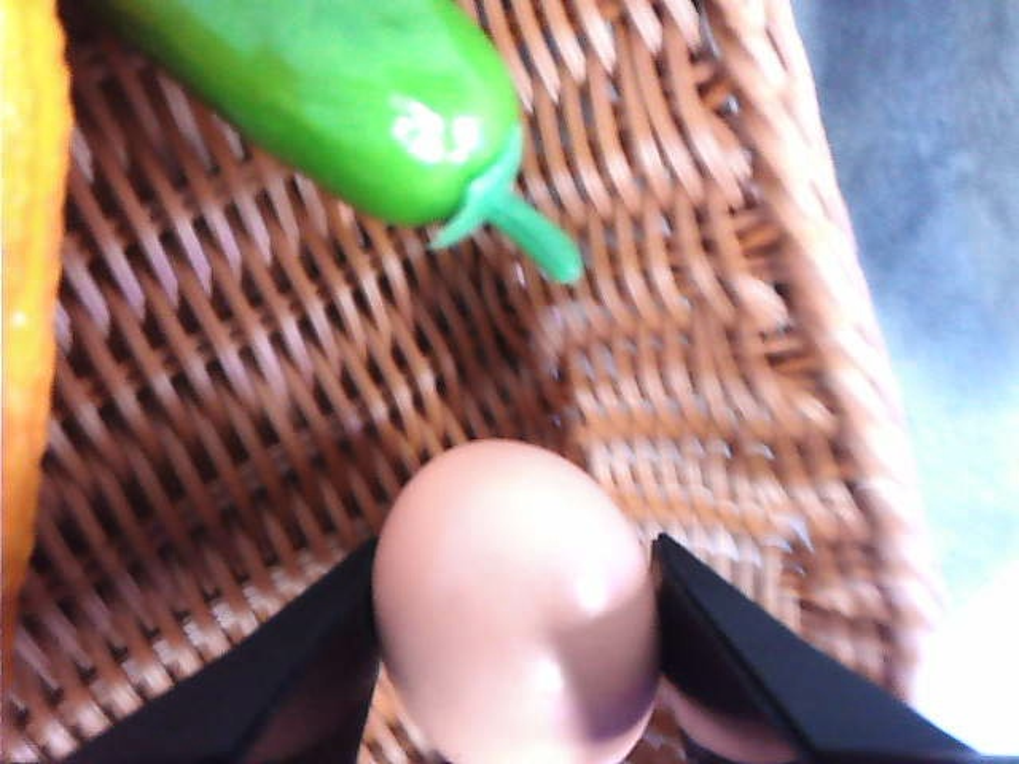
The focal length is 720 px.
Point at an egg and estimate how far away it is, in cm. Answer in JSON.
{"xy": [515, 589], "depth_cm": 8.9}
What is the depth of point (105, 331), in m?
0.111
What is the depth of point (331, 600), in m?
0.100
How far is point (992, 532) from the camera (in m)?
0.245
